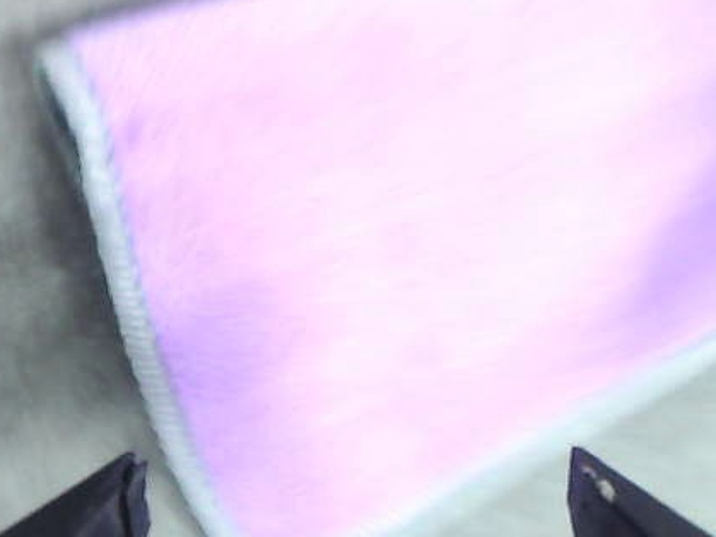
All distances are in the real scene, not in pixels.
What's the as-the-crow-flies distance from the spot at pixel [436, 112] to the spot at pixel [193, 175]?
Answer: 7.1 cm
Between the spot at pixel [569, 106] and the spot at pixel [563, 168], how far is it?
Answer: 1.8 cm
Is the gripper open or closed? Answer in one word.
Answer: Open
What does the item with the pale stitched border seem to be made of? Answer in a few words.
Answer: Soft, fuzzy fabric.
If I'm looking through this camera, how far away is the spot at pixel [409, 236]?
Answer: 20.2 cm
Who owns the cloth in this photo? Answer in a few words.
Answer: Can't tell from the photo.
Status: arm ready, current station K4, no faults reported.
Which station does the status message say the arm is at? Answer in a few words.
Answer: Station K4
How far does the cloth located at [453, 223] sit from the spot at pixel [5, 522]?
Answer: 12.9 cm
